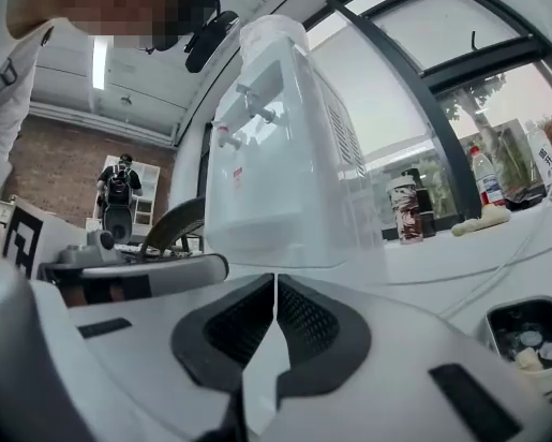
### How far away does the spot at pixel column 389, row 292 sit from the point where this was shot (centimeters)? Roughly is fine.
The camera is 36 centimeters from the spot at pixel column 389, row 292.

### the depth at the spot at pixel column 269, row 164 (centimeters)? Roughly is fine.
The camera is 25 centimeters from the spot at pixel column 269, row 164.

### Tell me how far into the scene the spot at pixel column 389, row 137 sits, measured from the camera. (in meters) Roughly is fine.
0.62 meters.

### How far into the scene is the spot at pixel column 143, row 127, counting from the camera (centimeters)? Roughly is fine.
Approximately 253 centimeters.

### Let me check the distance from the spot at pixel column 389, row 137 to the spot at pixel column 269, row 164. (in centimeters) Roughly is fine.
They're about 73 centimeters apart.

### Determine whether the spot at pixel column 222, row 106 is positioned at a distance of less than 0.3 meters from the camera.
No.

